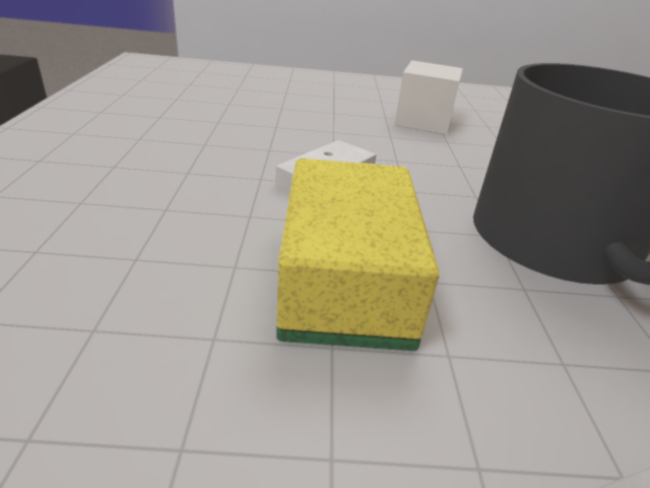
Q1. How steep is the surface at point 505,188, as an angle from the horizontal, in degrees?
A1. 90

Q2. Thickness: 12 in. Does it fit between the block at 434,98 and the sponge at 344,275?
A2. No.

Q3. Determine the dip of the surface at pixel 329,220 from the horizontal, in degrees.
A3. 0

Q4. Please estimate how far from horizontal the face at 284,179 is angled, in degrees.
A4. 90

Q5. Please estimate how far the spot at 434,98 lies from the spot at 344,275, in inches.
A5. 10

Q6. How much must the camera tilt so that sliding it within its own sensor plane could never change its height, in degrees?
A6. 56

